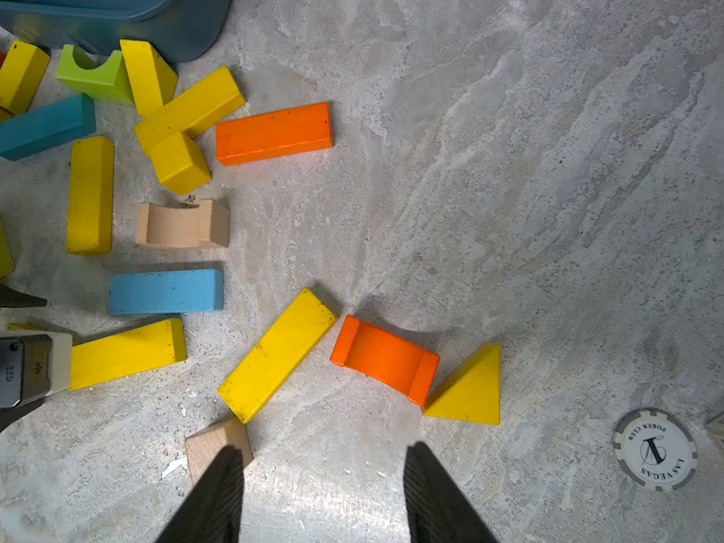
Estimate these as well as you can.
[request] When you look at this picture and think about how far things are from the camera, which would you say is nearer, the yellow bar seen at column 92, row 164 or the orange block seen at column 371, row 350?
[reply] It's the orange block.
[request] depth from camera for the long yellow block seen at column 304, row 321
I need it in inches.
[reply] It's roughly 9.6 in from the lens.
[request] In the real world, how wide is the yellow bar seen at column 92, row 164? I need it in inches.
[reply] About 1.4 in.
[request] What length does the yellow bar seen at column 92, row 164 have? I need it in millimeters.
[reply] 94 mm.
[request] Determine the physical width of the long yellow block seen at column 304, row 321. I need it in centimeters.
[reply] That'd be about 3.0 cm.
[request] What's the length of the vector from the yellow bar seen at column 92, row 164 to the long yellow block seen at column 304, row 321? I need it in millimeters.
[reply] Estimated: 217 mm.
